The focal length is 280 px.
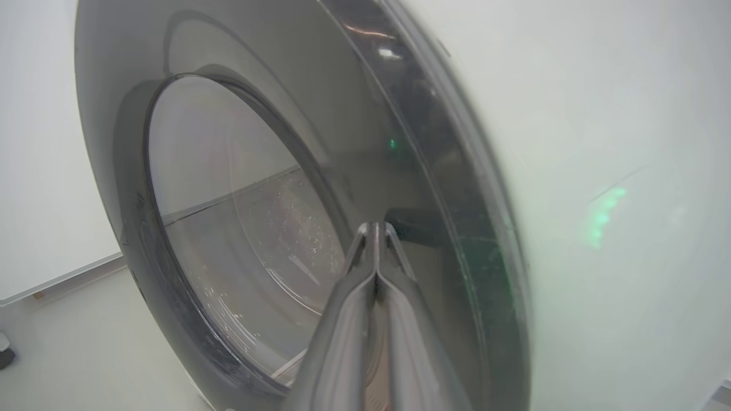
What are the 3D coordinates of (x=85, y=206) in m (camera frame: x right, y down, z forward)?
(-0.816, 0.002, 0.787)

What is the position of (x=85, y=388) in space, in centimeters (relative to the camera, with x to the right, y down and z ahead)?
(-58.8, 38.6, 55.1)

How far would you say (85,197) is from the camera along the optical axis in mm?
779

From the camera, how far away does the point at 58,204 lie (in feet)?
2.37

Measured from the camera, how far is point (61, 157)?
2.304 ft

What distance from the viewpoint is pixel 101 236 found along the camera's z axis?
851 mm

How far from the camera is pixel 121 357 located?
0.62 meters

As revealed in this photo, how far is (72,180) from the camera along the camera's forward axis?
2.434 feet

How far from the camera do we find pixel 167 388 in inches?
22.50

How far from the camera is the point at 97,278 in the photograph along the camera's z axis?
849 millimetres

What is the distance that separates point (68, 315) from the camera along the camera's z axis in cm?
71.4
